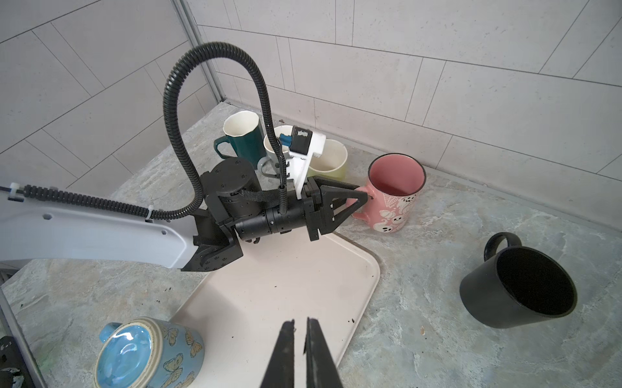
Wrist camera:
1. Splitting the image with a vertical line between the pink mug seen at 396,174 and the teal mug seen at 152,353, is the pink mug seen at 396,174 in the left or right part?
right
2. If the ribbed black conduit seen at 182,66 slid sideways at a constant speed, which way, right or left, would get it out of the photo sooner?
left
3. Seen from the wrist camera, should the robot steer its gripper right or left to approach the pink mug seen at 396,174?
right
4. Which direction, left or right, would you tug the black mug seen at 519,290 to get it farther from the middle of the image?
right
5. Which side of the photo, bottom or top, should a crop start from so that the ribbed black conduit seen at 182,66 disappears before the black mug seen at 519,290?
top
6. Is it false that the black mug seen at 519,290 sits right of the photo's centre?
no
